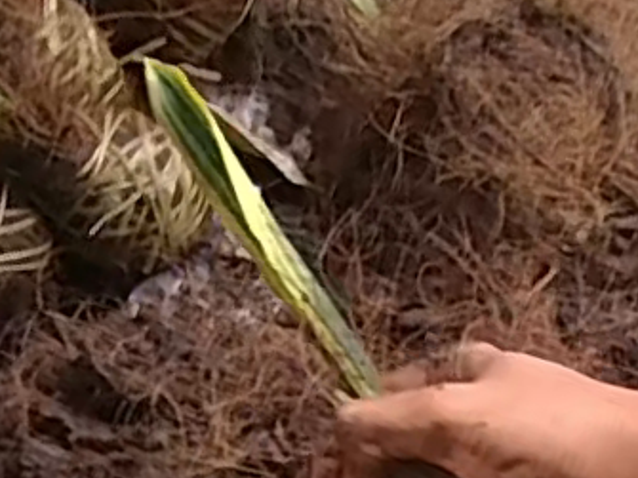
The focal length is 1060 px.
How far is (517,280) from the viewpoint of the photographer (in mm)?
659

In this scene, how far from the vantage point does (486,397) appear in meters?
0.335

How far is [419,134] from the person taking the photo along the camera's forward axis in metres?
0.666

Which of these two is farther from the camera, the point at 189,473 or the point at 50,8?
the point at 50,8

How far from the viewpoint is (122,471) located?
0.581 m

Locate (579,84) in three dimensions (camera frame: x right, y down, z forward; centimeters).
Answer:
(17.6, -10.4, 70.0)

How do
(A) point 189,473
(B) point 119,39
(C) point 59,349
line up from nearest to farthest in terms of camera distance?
(A) point 189,473 → (C) point 59,349 → (B) point 119,39

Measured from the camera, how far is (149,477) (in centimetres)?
57.3

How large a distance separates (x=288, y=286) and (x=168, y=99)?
0.478ft

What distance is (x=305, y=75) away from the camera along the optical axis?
2.482ft

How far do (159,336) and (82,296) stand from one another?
0.067 m

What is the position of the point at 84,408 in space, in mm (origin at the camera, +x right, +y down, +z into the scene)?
(-129, 94, 612)

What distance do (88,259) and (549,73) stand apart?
322mm

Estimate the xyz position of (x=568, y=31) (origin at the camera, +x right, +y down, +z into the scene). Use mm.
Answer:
(168, -140, 699)

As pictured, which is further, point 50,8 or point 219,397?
point 50,8

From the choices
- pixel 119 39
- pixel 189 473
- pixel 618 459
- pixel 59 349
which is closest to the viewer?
pixel 618 459

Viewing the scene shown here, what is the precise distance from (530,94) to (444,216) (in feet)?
0.334

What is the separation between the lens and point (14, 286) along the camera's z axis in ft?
2.112

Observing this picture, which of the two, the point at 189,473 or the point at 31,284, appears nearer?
the point at 189,473

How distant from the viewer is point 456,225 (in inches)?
25.91

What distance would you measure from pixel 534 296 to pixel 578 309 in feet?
0.146

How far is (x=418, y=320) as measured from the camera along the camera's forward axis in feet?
2.109

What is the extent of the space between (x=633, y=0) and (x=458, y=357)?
45.8 centimetres
